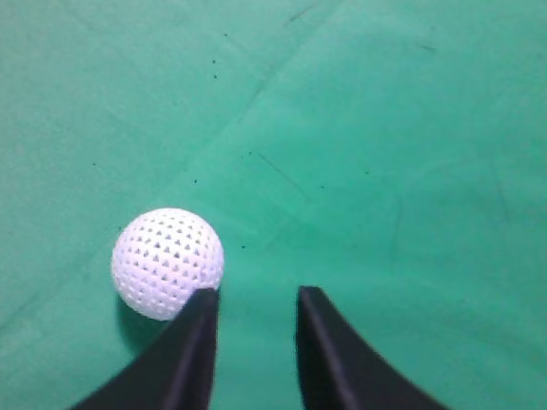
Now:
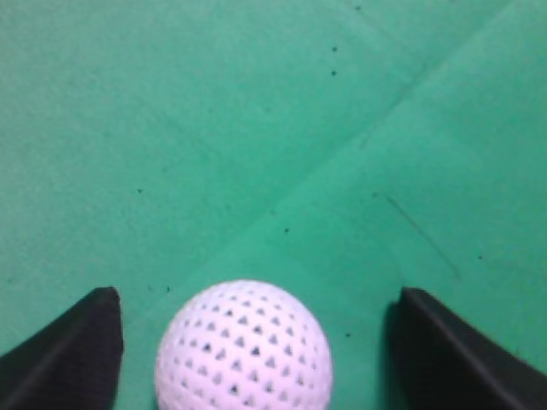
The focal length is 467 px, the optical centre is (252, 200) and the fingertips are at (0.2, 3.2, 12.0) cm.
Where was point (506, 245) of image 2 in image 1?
[337, 177]
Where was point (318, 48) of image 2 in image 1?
[203, 62]
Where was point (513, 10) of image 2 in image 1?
[323, 29]
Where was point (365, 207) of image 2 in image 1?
[245, 161]
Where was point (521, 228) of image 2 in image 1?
[346, 165]
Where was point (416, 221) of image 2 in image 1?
[278, 167]
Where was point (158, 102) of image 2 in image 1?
[102, 104]
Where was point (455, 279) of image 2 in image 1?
[307, 203]
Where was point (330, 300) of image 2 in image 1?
[228, 223]
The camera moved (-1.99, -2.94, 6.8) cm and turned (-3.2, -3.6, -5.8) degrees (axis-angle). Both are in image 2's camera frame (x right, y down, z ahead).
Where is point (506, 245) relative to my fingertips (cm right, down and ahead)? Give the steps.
Match in image 1: (337, 177)
Lens distortion: small
Corrected for the turn = (337, 177) rotated by (3.2, 3.6, 5.8) degrees = (371, 161)
Shift in x = 371 - 506 = -135 px
Pixels from centre = 371 - 252 = 119 px
Depth = (focal length · move right - pixels from centre · move ahead) / shift = (467 · (-1.99) - 119 · 6.8) / (-135) = (-929.33 - 809.2) / (-135) = -1738.53 / (-135) = 12.9 cm
Right of the camera = (x - centre x) · depth / focal length = (506 - 252) · 12.9 / 467 = 7.0 cm
Down from the camera = (y - centre y) · depth / focal length = (245 - 200) · 12.9 / 467 = 1.2 cm
From the fingertips = (right, down, depth) - fingertips = (7.0, 1.2, 12.9) - (0.2, 3.2, 12.0) = (6.8, -2.0, 0.9) cm
Between the fingers? no
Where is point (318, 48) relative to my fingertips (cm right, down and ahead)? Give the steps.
Match in image 1: (203, 62)
Lens distortion: small
Corrected for the turn = (203, 62) rotated by (3.2, 3.6, 5.8) degrees = (248, 31)
Shift in x = 248 - 318 = -70 px
Pixels from centre = 248 - 252 = -4 px
Depth = (focal length · move right - pixels from centre · move ahead) / shift = (467 · (-1.99) - (-4) · 6.8) / (-70) = (-929.33 - (-27.2)) / (-70) = -902.13 / (-70) = 12.9 cm
Right of the camera = (x - centre x) · depth / focal length = (318 - 252) · 12.9 / 467 = 1.8 cm
Down from the camera = (y - centre y) · depth / focal length = (48 - 200) · 12.9 / 467 = -4.2 cm
From the fingertips = (right, down, depth) - fingertips = (1.8, -4.2, 12.9) - (0.2, 3.2, 12.0) = (1.6, -7.4, 0.9) cm
Between the fingers? no
